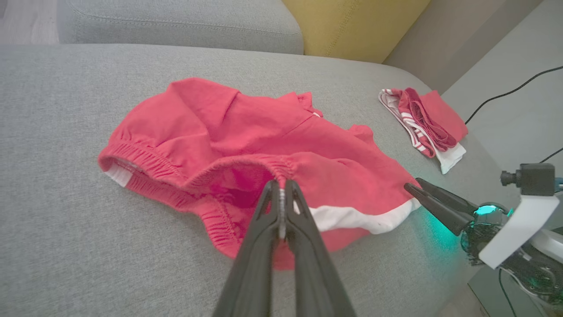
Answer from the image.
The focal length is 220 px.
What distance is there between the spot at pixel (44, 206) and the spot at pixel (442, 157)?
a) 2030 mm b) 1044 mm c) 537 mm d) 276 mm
c)
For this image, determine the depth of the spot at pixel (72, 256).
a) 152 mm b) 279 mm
a)
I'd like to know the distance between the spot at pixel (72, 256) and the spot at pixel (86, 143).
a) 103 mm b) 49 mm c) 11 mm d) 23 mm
a)
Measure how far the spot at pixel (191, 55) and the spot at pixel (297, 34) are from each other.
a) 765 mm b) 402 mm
b)
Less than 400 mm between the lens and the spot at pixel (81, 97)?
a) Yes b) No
a)
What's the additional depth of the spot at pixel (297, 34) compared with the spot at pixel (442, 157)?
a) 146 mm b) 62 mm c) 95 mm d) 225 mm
d)
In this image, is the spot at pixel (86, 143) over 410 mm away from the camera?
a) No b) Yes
a)
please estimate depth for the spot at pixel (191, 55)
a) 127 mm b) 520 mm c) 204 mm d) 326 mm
d)
